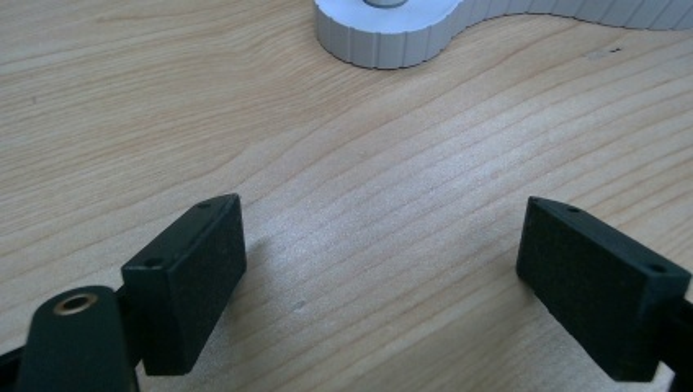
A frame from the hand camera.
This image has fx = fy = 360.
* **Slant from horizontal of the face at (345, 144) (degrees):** 0
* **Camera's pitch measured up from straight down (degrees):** 27
